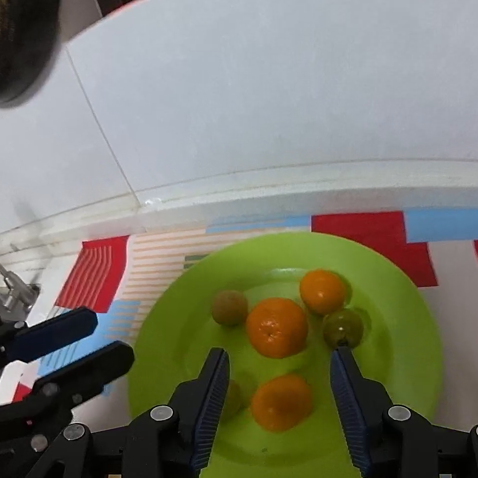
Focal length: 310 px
(1) After releasing the faucet, which way in the camera image should the wrist move to get to the orange at (276, 325), left or right? Return JSON.
Solution: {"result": "right"}
(2) If you're looking at the orange at (276, 325) in the image and want to look at the faucet next, which way do you shift your gaze, right or left? Return JSON.
Solution: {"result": "left"}
